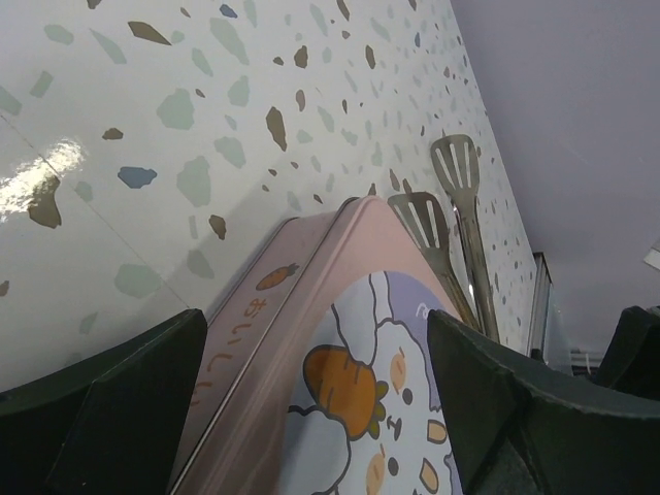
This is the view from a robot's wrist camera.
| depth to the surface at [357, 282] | 6.8 inches. |
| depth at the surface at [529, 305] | 25.7 inches. |
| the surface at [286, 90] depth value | 9.5 inches. |
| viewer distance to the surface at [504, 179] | 24.0 inches. |
